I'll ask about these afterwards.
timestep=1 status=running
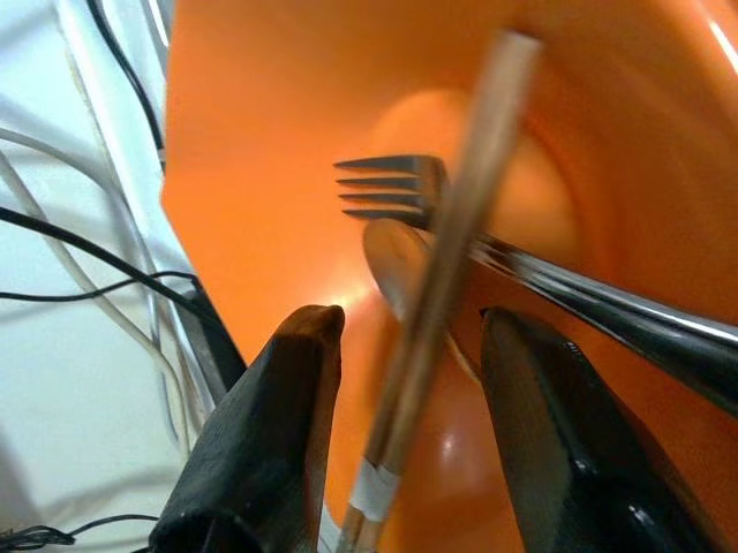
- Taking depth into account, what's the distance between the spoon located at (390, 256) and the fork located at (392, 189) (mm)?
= 23
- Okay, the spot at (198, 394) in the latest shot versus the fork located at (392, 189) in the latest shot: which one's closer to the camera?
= fork located at (392, 189) in the latest shot
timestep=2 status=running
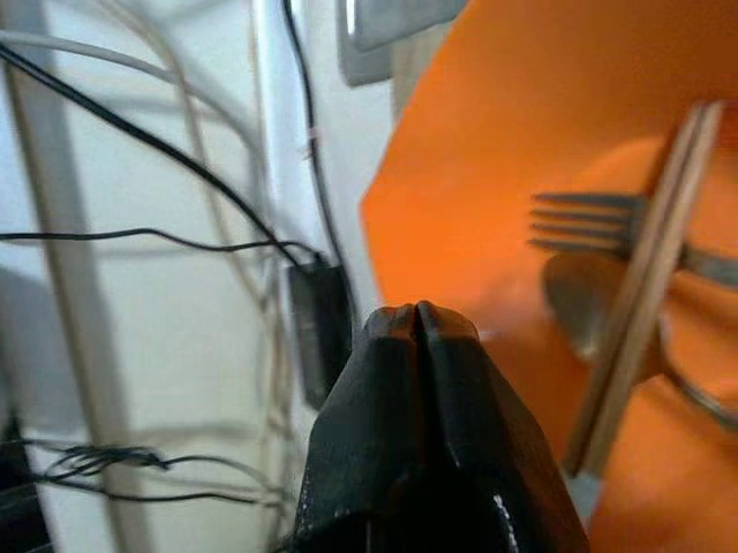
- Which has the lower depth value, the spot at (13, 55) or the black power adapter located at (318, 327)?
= spot at (13, 55)
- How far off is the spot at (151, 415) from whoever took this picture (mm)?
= 413
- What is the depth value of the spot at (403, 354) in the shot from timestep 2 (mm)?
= 74
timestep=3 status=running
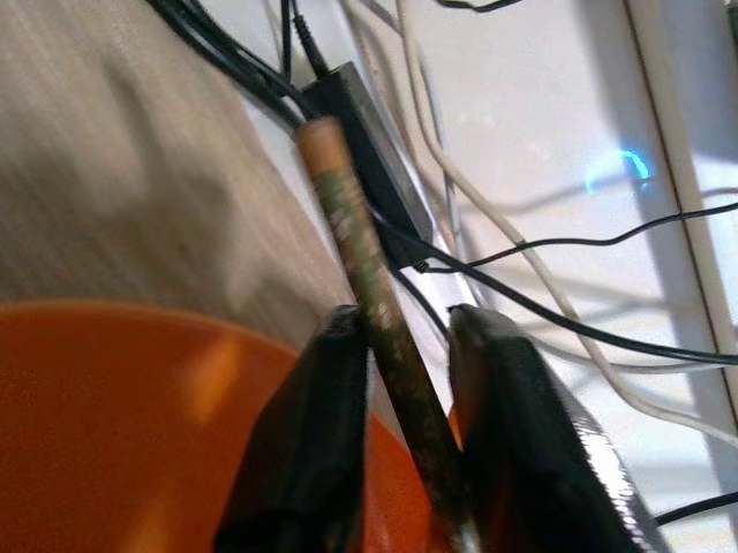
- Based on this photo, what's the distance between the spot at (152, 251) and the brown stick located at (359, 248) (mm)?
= 70
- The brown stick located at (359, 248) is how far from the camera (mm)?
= 85
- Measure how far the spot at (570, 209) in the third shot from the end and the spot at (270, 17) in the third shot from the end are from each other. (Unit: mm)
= 97
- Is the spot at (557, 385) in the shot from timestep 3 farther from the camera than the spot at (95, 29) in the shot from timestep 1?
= no
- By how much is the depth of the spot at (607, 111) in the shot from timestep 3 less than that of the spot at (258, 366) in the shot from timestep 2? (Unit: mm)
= 128
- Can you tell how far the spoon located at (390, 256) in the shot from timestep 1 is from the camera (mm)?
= 163
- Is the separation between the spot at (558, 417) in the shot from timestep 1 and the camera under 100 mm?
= yes
